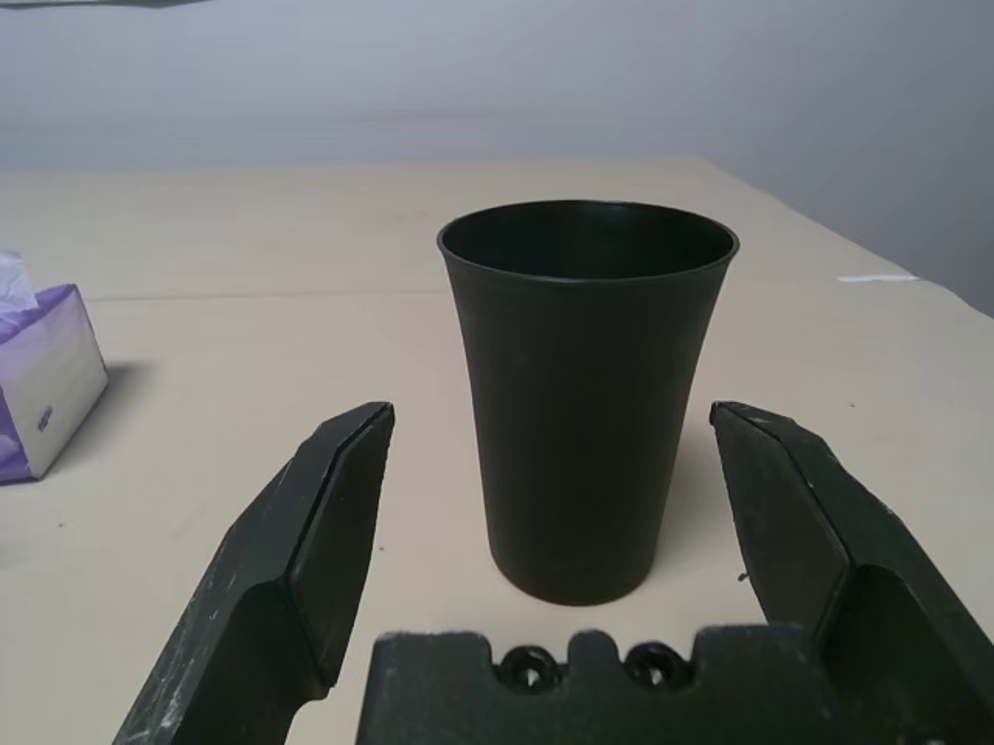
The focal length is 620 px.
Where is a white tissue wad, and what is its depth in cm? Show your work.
Position in the image: (53, 373)
Endpoints: (53, 287), (53, 460)
Apparent size = 460 - 287 = 173 px
Actual size: about 8.5 cm
Depth = focal length * actual size / apparent size = 620 * 8.5 / 173 = 30.5 cm
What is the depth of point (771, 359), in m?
0.36
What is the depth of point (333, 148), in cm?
98.6
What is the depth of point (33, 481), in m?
0.27
